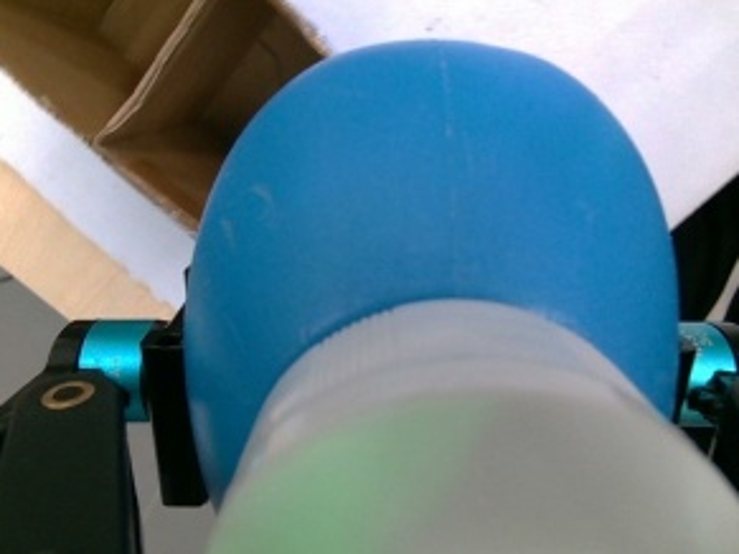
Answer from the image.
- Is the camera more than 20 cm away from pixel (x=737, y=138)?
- yes
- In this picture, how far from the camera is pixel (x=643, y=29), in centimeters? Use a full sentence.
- Seen from the camera, pixel (x=643, y=29) lies at a depth of 36.5 cm.
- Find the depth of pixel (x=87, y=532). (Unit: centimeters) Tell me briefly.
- Along the camera's viewing axis, pixel (x=87, y=532) is 6.1 cm out.
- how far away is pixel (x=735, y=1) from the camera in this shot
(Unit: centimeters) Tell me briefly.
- Measured from the camera, pixel (x=735, y=1) is 36.0 cm away.
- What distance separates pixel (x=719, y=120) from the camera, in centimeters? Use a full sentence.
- The distance from the camera to pixel (x=719, y=120) comes out to 38.2 cm.
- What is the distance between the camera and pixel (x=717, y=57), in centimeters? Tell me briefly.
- Pixel (x=717, y=57) appears at a camera distance of 37.0 cm.
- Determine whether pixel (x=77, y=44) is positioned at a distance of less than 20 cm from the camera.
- no
